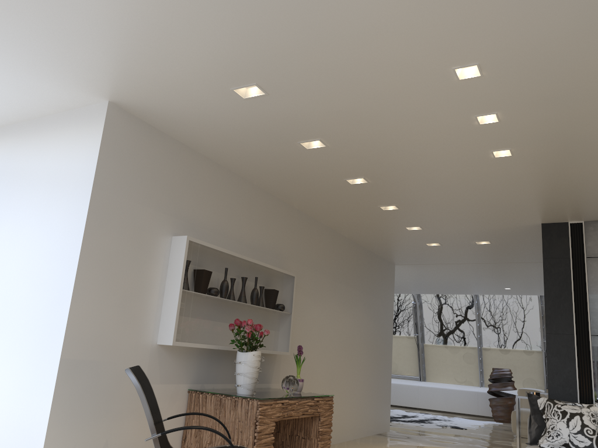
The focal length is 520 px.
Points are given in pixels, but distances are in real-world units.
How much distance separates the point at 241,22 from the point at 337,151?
189 centimetres

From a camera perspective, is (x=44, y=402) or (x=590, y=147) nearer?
(x=44, y=402)

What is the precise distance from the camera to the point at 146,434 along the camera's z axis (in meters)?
4.14

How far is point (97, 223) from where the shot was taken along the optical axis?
3.85 m

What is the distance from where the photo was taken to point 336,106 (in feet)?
12.4

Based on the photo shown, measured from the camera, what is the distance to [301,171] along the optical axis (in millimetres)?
5168

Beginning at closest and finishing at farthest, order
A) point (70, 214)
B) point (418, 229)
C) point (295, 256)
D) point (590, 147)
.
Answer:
point (70, 214)
point (590, 147)
point (295, 256)
point (418, 229)

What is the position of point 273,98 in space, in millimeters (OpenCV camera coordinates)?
(-188, -911, 3749)

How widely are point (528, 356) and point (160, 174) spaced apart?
38.2 ft

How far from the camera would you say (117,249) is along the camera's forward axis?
399 cm

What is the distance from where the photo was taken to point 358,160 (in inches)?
188

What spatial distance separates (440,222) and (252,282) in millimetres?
2701

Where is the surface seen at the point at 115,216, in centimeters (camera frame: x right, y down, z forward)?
(-142, -6, 399)

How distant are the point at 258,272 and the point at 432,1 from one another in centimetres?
338

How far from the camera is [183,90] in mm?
3747

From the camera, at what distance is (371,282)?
853 cm

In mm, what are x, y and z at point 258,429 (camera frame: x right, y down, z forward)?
(-321, 1654, 4160)

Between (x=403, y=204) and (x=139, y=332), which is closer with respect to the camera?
(x=139, y=332)

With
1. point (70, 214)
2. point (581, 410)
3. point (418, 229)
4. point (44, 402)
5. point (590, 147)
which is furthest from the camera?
point (418, 229)

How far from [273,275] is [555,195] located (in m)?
3.03

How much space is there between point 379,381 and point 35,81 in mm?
6899

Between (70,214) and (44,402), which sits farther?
(70,214)

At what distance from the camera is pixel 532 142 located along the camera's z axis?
412cm
